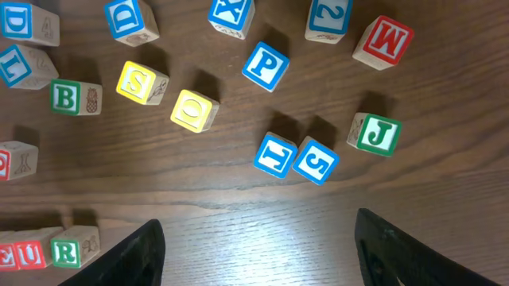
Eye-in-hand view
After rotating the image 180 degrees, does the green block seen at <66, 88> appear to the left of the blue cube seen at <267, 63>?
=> No.
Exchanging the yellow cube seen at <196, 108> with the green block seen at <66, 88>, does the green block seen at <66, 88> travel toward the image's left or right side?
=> Right.
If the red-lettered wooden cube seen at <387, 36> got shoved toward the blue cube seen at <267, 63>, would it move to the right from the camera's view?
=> No.
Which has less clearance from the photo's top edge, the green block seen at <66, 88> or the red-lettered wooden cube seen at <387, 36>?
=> The red-lettered wooden cube.
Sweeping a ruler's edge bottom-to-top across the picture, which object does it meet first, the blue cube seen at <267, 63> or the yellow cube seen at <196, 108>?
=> The yellow cube.
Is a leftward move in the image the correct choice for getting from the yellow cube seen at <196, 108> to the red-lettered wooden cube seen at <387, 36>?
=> No.
